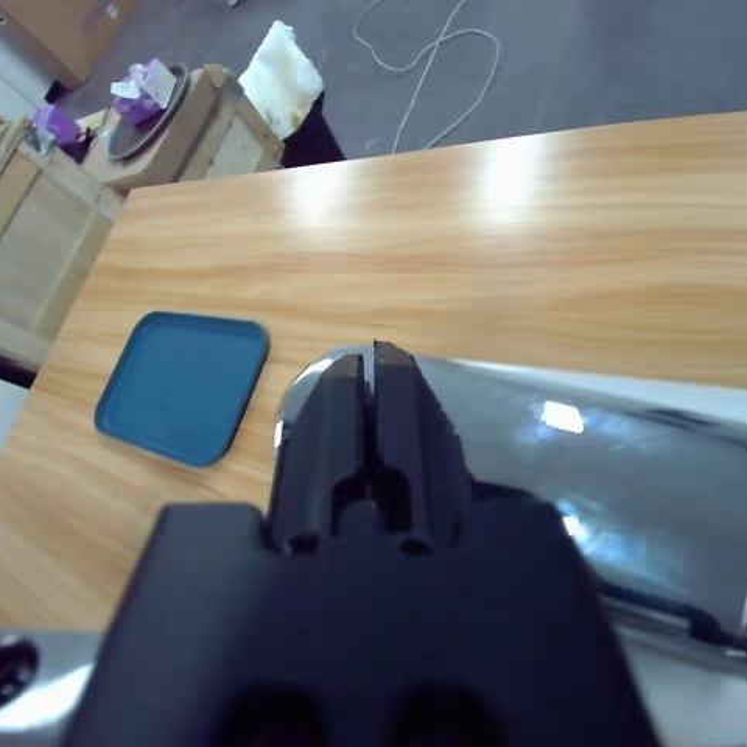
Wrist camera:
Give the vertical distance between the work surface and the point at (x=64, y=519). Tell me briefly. Its height is 0.000 m.
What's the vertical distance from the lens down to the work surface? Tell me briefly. It's 0.346 m up.
